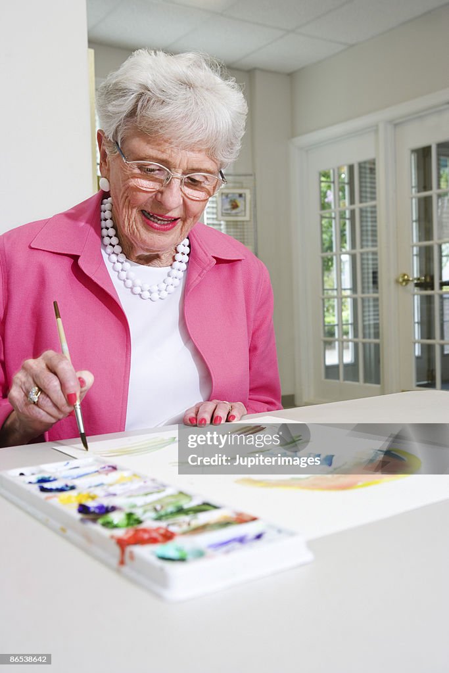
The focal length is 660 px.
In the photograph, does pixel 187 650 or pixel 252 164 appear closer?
pixel 187 650

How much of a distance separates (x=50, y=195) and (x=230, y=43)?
289 centimetres

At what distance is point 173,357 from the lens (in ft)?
4.27

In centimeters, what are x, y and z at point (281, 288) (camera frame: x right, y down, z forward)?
(46, -39, 532)

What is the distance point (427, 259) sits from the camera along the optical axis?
14.2ft

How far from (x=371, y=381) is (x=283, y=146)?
2.02m

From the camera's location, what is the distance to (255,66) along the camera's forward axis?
5039mm

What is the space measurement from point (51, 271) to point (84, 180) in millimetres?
1158

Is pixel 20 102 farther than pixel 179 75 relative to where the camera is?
Yes

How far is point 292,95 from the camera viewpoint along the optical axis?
17.3ft

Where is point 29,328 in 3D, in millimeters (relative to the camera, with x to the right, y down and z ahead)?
(-364, -14, 1230)

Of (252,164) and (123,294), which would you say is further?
(252,164)

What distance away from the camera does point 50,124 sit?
221cm

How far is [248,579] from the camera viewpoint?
462mm

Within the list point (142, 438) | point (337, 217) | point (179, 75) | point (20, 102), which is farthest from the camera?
point (337, 217)

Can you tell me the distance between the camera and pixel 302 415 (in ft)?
3.62

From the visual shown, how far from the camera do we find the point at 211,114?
3.96ft

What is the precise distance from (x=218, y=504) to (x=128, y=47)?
15.4ft

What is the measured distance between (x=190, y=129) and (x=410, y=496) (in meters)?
0.80

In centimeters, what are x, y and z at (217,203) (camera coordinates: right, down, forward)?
(-6, -103, 511)

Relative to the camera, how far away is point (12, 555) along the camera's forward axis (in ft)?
1.72

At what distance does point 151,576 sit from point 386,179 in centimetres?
440

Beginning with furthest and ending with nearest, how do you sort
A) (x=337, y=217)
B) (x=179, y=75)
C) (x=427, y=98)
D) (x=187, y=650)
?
(x=337, y=217)
(x=427, y=98)
(x=179, y=75)
(x=187, y=650)
